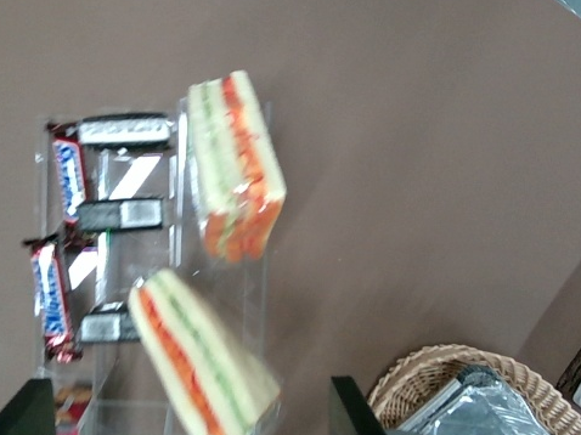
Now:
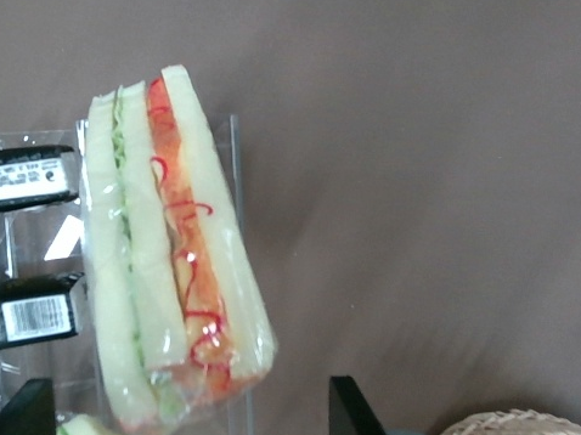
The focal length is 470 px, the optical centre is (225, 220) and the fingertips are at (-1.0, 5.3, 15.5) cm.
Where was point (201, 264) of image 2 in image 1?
[252, 157]
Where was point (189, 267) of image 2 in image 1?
[246, 158]
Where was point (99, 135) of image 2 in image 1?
[195, 103]
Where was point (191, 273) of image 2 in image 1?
[248, 160]
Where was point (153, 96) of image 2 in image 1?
[227, 85]
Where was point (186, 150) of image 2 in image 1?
[245, 110]
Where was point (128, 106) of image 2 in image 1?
[211, 90]
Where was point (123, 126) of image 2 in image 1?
[209, 99]
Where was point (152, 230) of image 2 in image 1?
[228, 143]
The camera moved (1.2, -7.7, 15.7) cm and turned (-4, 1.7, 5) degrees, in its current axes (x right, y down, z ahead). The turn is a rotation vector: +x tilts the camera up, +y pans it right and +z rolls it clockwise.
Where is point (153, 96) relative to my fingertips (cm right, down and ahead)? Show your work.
Match in image 1: (227, 85)
Lens distortion: small
With the camera's turn undone = (227, 85) rotated by (4, -1.7, -5) degrees = (199, 50)
Shift in x = 199 - 153 = 46 px
Pixels from centre = 199 - 225 = -26 px
Depth = (focal length × move right - pixels from centre × move ahead) / shift = (470 × 1.2 - (-26) × 15.7) / 46 = (564 - (-408.2)) / 46 = 972.2 / 46 = 21.1 cm
Right of the camera = (x - centre x) × depth / focal length = (153 - 225) × 21.1 / 470 = -3.2 cm
Down from the camera = (y - centre y) × depth / focal length = (96 - 220) × 21.1 / 470 = -5.6 cm
From the fingertips = (right, down, depth) - fingertips = (-3.2, -5.6, 21.1) - (-1.0, 5.3, 15.5) = (-2.2, -10.9, 5.6) cm
If I closed now, would that point be between the fingertips? no
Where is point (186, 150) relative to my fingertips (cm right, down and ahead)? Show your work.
Match in image 1: (245, 110)
Lens distortion: small
With the camera's turn undone = (245, 110) rotated by (4, -1.7, -5) degrees = (220, 74)
Shift in y = 74 - 150 = -76 px
Pixels from centre = 74 - 220 = -146 px
Depth = (focal length × move down - pixels from centre × move ahead) / shift = (470 × (-7.7) - (-146) × 15.7) / (-76) = (-3619 - (-2292.2)) / (-76) = -1326.8 / (-76) = 17.5 cm
Right of the camera = (x - centre x) × depth / focal length = (186 - 225) × 17.5 / 470 = -1.5 cm
Down from the camera = (y - centre y) × depth / focal length = (150 - 220) × 17.5 / 470 = -2.6 cm
From the fingertips = (right, down, depth) - fingertips = (-1.5, -2.6, 17.5) - (-1.0, 5.3, 15.5) = (-0.5, -7.9, 2.0) cm
If I closed now, would that point be between the fingertips? no
